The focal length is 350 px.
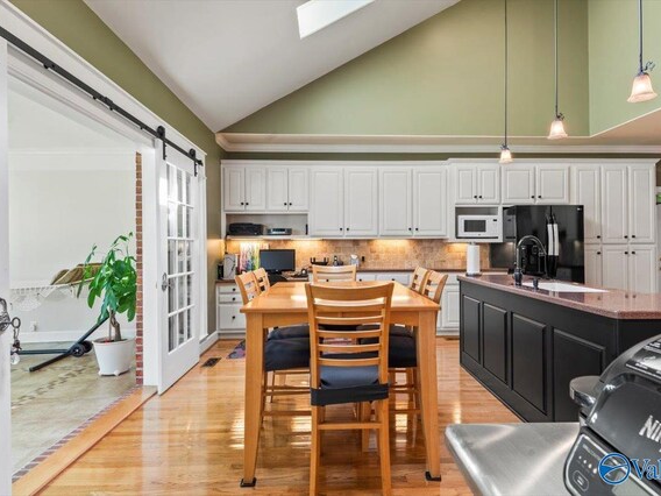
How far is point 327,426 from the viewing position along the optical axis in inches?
68.5

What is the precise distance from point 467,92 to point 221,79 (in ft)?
10.4

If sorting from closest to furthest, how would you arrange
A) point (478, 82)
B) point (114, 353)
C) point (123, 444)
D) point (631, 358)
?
point (631, 358)
point (123, 444)
point (114, 353)
point (478, 82)

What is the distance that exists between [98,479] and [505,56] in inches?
231

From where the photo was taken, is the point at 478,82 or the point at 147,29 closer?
the point at 147,29

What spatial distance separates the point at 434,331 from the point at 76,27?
2.79 meters

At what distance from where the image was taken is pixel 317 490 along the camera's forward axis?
171 cm

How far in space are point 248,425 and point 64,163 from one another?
4.79 meters

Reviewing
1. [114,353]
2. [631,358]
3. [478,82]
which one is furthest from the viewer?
[478,82]

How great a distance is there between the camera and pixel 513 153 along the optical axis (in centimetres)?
499

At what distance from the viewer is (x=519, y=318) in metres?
2.45

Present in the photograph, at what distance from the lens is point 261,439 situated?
230 cm

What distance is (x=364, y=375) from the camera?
1.78 meters

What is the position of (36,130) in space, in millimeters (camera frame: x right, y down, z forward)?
(-3304, -1321, 4090)

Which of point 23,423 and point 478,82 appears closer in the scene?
point 23,423

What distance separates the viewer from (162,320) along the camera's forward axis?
3131 millimetres

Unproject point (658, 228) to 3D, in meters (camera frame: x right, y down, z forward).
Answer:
(4.83, -0.28, 4.88)

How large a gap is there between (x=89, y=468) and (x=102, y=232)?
361cm

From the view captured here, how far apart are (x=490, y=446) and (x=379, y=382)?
1188 millimetres

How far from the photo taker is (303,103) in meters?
4.66

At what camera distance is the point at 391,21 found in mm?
4260

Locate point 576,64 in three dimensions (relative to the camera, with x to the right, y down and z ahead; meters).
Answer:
(3.32, -2.47, 4.52)
